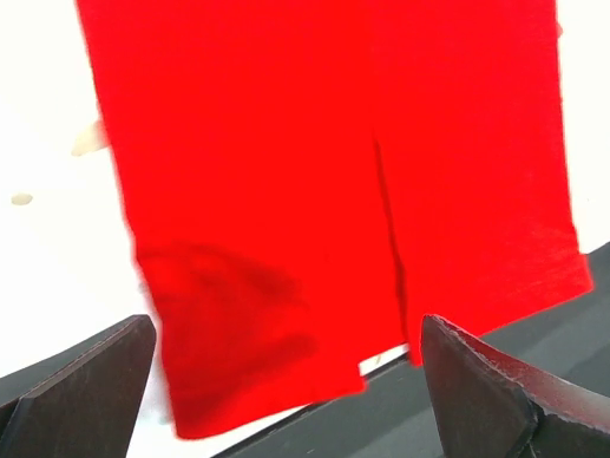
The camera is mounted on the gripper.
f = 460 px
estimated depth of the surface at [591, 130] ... 27 centimetres
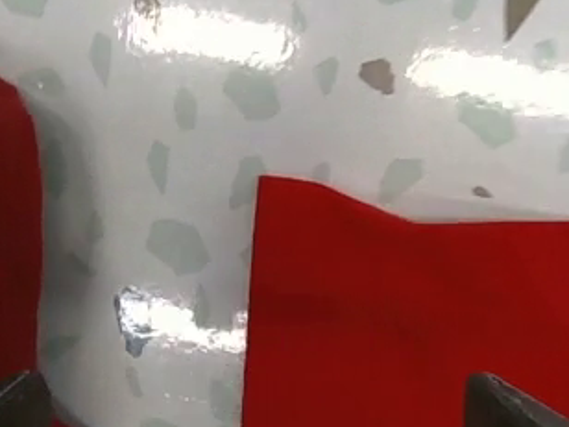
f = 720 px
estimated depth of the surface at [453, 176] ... 21 centimetres
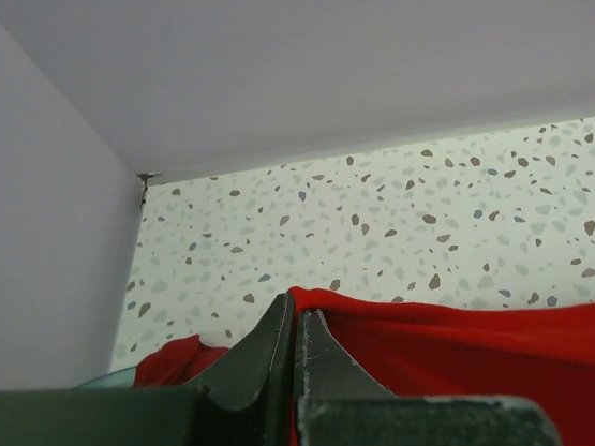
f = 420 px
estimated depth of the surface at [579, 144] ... 62 centimetres
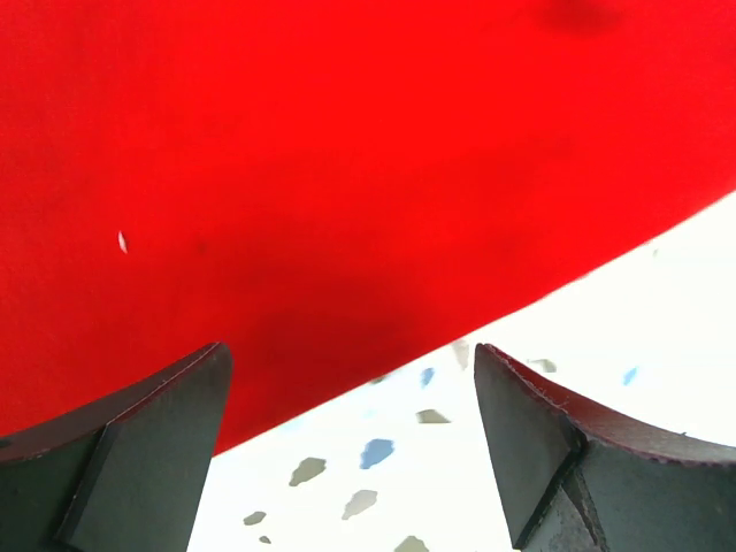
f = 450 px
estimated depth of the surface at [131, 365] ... 18 centimetres
